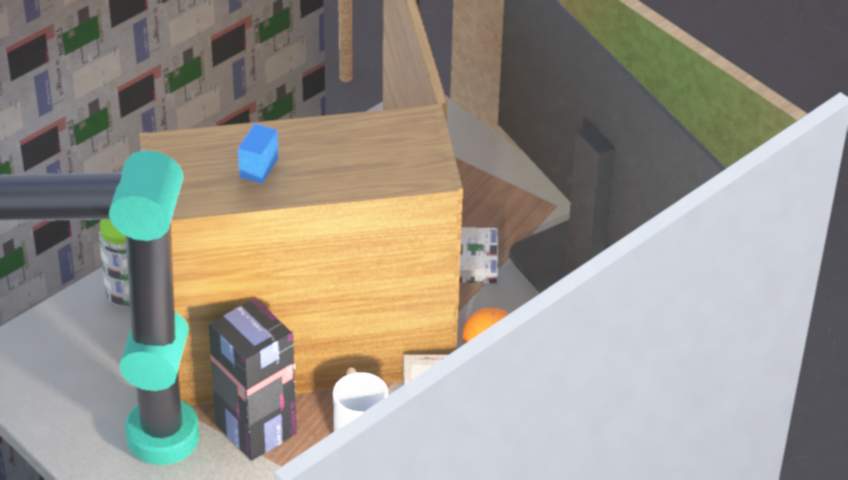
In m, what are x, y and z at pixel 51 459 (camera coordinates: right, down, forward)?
(-0.500, 0.294, 3.145)

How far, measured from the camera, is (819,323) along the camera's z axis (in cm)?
460.5

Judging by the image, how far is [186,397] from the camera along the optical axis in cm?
320.2

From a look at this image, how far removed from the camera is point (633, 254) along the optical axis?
2782 mm

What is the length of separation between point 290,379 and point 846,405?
168.2 cm

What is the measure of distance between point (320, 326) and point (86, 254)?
0.76 metres

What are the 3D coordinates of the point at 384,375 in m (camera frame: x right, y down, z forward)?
(-0.054, 0.187, 3.235)

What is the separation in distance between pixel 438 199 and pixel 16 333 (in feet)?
2.25

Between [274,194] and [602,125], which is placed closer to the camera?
[274,194]

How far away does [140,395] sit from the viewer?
121.32 inches

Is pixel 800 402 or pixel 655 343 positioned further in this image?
pixel 800 402

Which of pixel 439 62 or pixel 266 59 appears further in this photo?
pixel 439 62

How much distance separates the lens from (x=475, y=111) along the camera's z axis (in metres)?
3.77

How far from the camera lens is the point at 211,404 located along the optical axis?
3216 millimetres

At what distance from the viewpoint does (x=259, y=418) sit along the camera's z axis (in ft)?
10.17

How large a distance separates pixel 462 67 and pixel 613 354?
3.143 ft

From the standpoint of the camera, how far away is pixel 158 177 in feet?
9.26
